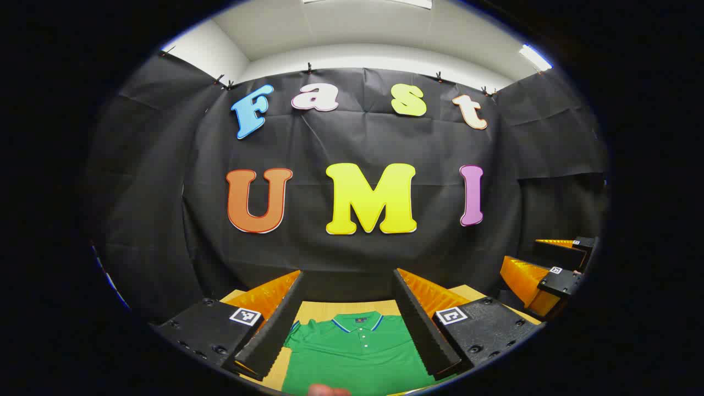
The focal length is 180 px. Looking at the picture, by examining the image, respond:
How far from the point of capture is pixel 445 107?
2.213ft

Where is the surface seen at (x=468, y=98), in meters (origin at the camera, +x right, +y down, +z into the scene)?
(0.654, -0.650, 0.646)

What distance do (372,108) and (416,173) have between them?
38.3 cm

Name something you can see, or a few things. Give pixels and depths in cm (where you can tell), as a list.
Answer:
- wooden table (324, 311): 51.8 cm
- green polo shirt (357, 351)

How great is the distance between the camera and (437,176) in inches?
25.46

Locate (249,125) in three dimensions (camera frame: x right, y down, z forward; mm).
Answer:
(-465, -397, 643)

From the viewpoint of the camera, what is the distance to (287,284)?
0.12m

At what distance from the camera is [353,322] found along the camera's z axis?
450mm

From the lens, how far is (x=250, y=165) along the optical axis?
0.63 meters

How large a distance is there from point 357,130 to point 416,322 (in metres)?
0.71

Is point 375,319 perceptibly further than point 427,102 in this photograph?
No

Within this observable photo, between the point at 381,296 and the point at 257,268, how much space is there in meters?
0.52

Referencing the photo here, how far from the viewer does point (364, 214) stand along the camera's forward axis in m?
0.62

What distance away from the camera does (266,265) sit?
0.59m

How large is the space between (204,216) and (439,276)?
1.04 meters

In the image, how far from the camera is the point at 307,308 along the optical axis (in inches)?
20.94

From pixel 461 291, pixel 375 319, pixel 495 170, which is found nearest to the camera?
pixel 375 319

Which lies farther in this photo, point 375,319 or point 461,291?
point 461,291
